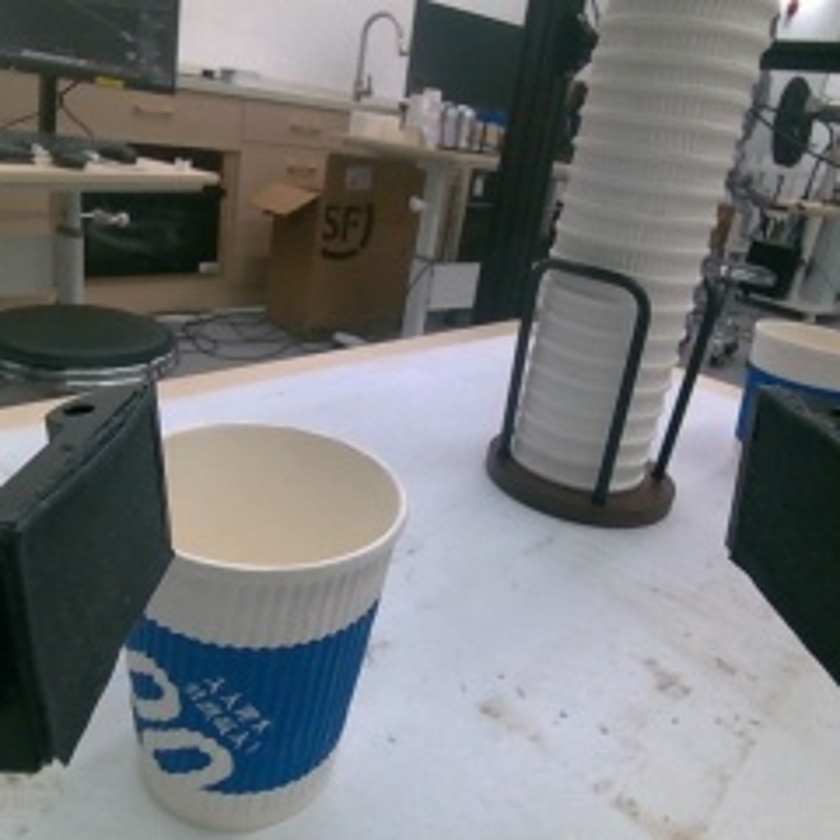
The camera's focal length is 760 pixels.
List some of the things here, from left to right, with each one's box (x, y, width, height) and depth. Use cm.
- blue and white paper cup: [126, 424, 280, 406], 17.1 cm
- cardboard box: [252, 154, 172, 182], 268.2 cm
- white desk: [346, 133, 151, 203], 239.2 cm
- computer monitor: [406, 0, 119, 112], 298.8 cm
- white ribbed lamp: [490, 0, 287, 525], 33.7 cm

